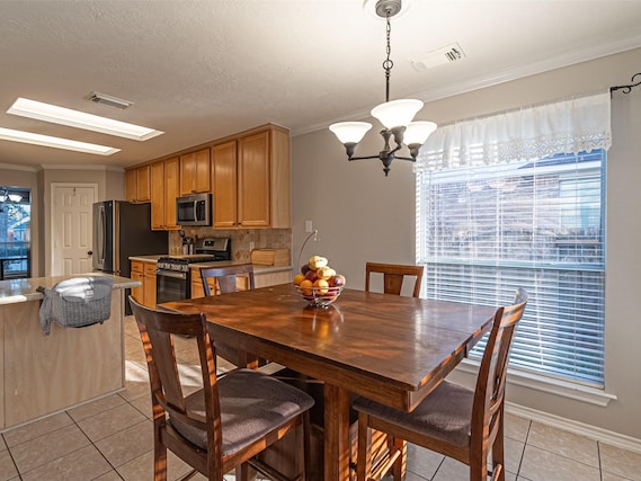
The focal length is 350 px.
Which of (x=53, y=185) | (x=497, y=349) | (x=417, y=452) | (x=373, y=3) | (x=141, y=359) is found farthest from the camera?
(x=53, y=185)

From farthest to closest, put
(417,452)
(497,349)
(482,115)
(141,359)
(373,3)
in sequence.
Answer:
1. (141,359)
2. (482,115)
3. (417,452)
4. (373,3)
5. (497,349)

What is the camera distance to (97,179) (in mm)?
5630

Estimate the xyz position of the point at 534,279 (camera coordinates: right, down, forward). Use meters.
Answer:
(1.46, 0.27, 2.44)

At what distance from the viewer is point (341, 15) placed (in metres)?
1.78

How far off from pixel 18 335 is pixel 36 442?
65 cm

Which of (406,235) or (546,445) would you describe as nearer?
(546,445)

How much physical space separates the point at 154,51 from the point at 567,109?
101 inches

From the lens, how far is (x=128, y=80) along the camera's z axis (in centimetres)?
249

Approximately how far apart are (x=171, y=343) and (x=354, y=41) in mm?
1865

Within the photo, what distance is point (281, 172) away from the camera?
12.2 feet

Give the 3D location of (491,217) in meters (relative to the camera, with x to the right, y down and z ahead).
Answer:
(1.25, -0.16, 2.59)

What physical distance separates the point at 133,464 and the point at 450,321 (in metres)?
1.79

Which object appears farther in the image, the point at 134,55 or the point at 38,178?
the point at 38,178

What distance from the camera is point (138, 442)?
2024 mm

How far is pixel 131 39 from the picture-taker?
1967 mm

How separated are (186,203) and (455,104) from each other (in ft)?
11.2

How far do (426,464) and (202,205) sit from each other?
11.8 ft

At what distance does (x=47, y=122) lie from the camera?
3.35 m

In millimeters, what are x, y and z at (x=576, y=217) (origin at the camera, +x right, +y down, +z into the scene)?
(1619, -143, 2267)

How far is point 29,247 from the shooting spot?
569 cm

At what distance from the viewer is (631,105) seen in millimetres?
2073

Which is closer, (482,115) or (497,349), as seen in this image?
(497,349)
